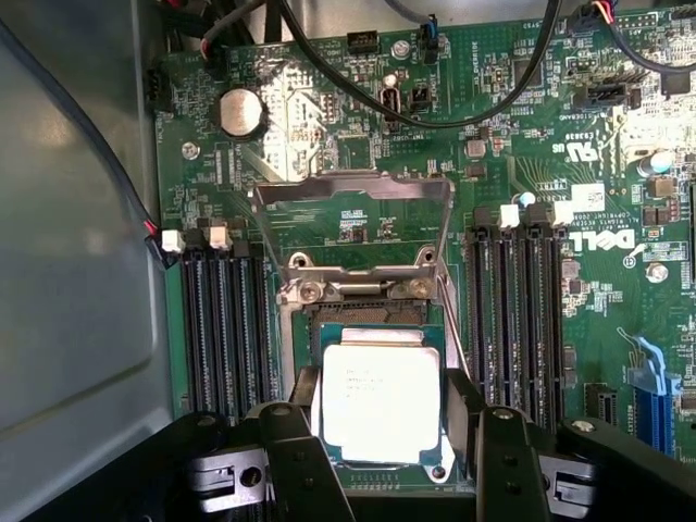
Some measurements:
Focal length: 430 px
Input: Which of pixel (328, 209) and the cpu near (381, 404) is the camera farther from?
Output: Pixel (328, 209)
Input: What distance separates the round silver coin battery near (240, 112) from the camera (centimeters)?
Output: 18.3 cm
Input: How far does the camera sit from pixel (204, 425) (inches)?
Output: 4.0 in
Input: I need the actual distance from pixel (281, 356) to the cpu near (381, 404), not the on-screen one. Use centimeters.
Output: 6.2 cm
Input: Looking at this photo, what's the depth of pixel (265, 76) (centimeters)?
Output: 18.6 cm
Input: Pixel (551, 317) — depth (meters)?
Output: 0.176 m
